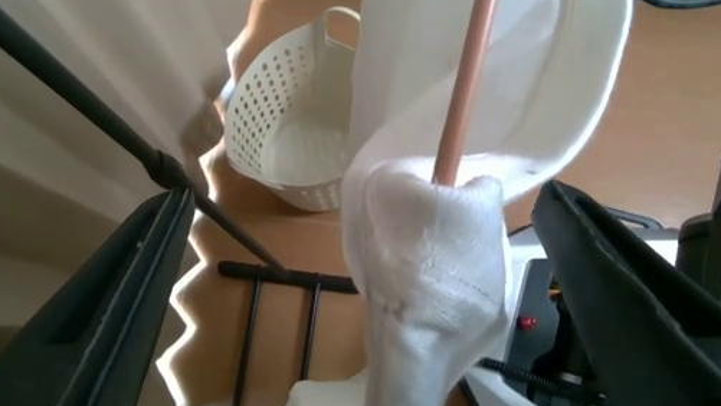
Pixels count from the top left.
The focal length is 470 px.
Along the viewing direction, how far away is the spot at column 215, row 323 in meters? Answer in a sentence.
Answer: The depth of the spot at column 215, row 323 is 1.26 m.
When you look at this picture and think about how far things are from the camera, which would you say is nearer, the spot at column 89, row 186 or the spot at column 511, row 385? Answer in a sentence.
Answer: Weighing the spot at column 89, row 186 against the spot at column 511, row 385 for camera distance, the nearer is the spot at column 89, row 186.
Can you tell me whether the spot at column 225, row 324 or the spot at column 190, row 22 is closer to the camera? Answer in a sentence.
Answer: Of the two, the spot at column 225, row 324 and the spot at column 190, row 22, the one nearest the camera is the spot at column 190, row 22.
Say the depth of the spot at column 207, row 339. In meters, please. Answer in a sentence.
Answer: The distance between the lens and the spot at column 207, row 339 is 1.25 m.
Give the depth of the spot at column 278, row 79 relative to the camera. In meters, please. Answer in a sentence.
Answer: The spot at column 278, row 79 sits 1.22 m from the camera.
dist the spot at column 278, row 79 to the spot at column 207, row 339 in meters? Answer in a sentence.
Answer: The vector from the spot at column 278, row 79 to the spot at column 207, row 339 has a length of 0.73 m.
